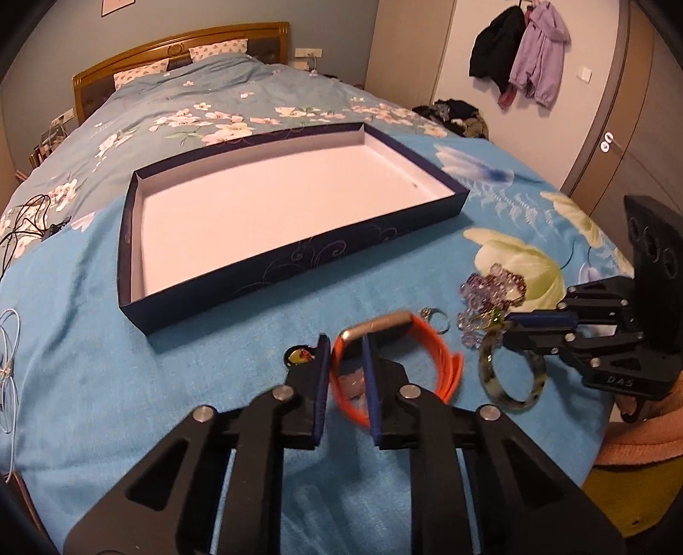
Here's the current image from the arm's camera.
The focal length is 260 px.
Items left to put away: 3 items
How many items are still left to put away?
3 items are left
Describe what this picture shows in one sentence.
Two black grippers are working over a bed with a blue floral cover, where a watch with an orange band and some jewelry lie near a shallow box.
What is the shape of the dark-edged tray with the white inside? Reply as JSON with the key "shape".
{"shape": "rectangular"}
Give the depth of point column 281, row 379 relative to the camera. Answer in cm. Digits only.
12.9
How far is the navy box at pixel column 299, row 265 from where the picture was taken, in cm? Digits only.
16.8
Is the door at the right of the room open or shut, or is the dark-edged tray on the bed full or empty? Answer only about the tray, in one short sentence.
The tray is empty.
